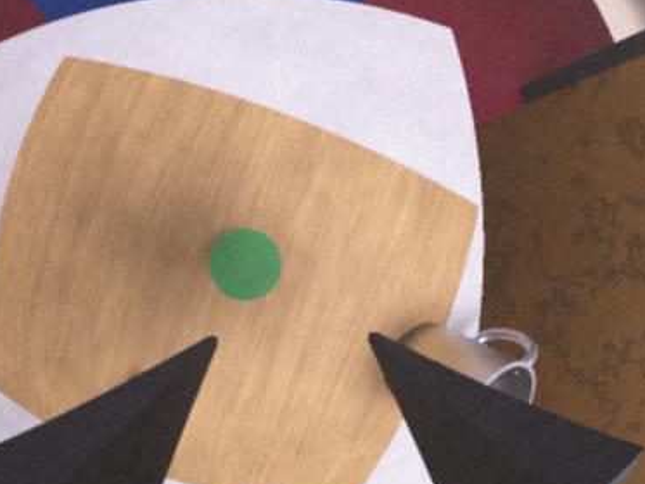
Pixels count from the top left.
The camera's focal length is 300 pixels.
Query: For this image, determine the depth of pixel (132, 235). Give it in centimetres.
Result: 18.2cm.
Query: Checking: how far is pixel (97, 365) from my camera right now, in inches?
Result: 6.9in.
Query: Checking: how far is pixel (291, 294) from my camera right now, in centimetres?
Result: 21.2cm.
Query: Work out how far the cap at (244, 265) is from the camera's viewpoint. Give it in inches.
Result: 7.4in.
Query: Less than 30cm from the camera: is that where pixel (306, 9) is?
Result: Yes.
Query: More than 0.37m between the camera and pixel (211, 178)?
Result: No.
